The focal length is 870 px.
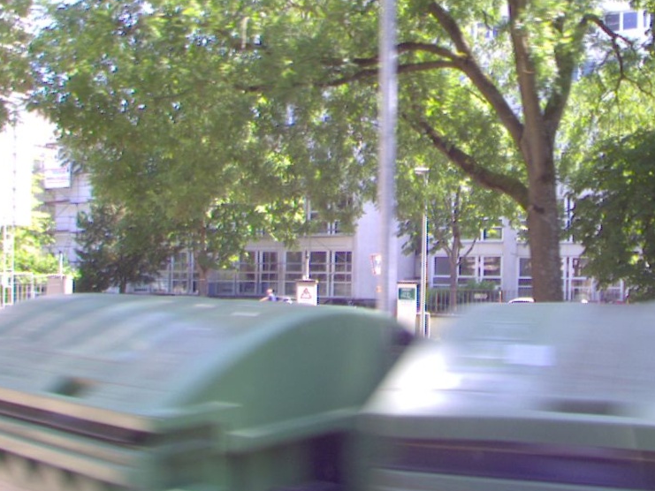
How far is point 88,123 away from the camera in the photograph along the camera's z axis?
10.7 m

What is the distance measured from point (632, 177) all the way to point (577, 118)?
2225mm

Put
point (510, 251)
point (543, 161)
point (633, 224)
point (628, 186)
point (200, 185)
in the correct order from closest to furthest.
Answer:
point (543, 161) → point (200, 185) → point (628, 186) → point (633, 224) → point (510, 251)

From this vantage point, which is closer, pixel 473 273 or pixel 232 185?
pixel 232 185

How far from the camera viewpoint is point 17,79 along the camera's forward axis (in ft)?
29.7

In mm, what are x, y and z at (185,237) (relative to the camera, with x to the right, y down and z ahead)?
(-8131, -386, 51390)

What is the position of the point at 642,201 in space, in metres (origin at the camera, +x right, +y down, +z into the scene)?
(5.58, -0.75, 14.96)

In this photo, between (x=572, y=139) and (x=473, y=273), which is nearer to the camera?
(x=572, y=139)

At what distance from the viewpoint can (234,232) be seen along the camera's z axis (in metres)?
48.7

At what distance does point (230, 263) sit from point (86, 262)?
8503mm

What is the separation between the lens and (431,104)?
1446 centimetres

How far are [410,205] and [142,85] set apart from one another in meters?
12.3

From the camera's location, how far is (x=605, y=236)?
58.1ft

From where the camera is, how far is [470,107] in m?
15.4

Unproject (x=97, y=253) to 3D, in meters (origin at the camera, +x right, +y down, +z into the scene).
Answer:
(-13.05, 0.52, 51.26)

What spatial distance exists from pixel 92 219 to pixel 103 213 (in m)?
10.9

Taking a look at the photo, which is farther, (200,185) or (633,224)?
(633,224)

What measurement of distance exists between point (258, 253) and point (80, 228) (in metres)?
14.3

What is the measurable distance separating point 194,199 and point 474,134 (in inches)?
190

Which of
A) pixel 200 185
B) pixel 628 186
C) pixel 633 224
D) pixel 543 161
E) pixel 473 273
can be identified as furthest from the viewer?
pixel 473 273

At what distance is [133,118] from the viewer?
11.7 meters

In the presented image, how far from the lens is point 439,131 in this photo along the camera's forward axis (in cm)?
1642

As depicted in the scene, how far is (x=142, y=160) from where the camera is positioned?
14.3 m
